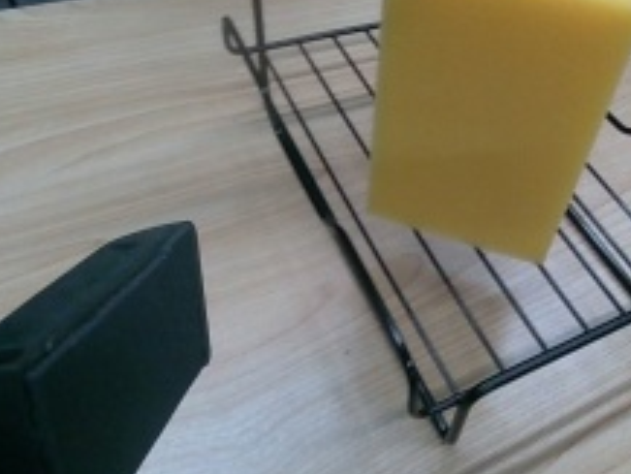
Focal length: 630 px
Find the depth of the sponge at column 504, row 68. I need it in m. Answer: The depth is 0.167 metres.
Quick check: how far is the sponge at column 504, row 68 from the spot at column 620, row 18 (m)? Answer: Close to 0.034 metres.
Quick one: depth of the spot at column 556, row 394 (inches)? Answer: About 9.1 inches.
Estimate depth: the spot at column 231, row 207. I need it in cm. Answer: 28.6 centimetres.
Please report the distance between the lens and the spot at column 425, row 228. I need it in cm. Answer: Somewhere near 22.7 centimetres.
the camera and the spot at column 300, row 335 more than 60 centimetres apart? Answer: No.
